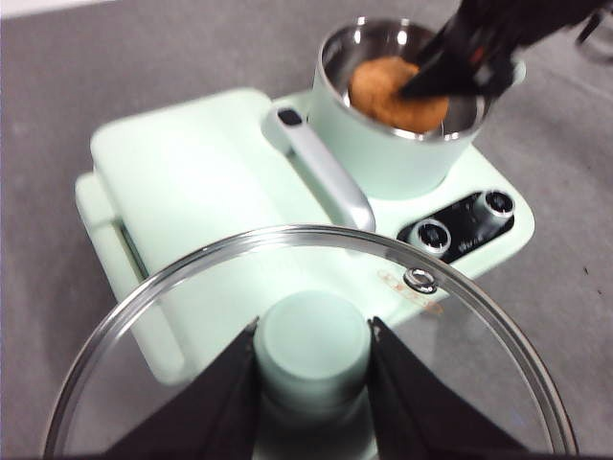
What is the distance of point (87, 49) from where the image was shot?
52.8cm

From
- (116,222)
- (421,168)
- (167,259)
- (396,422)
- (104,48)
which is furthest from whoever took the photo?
(104,48)

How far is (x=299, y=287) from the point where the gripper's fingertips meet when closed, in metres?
0.062

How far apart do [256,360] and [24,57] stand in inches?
22.09

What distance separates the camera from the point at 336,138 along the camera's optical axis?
1.217 ft

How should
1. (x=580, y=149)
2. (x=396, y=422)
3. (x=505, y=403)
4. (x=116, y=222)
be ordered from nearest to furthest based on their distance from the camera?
(x=396, y=422) → (x=505, y=403) → (x=116, y=222) → (x=580, y=149)

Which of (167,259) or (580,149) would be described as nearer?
(167,259)

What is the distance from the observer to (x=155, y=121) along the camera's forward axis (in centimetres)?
37.3

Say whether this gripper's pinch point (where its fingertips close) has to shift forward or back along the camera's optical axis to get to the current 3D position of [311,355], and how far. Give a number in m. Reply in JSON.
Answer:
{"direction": "back", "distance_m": 0.019}

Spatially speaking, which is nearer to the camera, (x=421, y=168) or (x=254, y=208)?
(x=254, y=208)

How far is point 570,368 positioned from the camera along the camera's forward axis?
41.1 cm

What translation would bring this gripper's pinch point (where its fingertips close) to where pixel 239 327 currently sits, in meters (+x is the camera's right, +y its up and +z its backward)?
(-0.031, -0.010, -0.056)

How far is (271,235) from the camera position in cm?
18.9

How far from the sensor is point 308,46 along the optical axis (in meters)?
0.602

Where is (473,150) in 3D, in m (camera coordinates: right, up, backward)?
(0.169, 0.084, -0.462)

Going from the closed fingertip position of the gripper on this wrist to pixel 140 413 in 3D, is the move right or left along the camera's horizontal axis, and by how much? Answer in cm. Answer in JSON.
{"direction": "left", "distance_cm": 6.3}

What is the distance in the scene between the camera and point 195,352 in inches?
6.81

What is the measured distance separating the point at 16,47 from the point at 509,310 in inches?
24.52

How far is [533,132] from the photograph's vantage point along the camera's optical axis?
1.920ft

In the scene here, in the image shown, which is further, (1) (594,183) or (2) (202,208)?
(1) (594,183)

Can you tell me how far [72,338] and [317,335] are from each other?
31.7 centimetres

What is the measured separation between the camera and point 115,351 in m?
0.156

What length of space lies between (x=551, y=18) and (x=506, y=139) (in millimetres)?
262

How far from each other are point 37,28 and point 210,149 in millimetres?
353

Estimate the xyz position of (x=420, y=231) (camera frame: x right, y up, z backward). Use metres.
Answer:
(0.092, -0.001, -0.371)

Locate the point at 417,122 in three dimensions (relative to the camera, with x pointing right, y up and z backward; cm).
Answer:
(9.1, 9.6, -38.5)

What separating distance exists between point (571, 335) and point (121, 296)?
41.1 centimetres
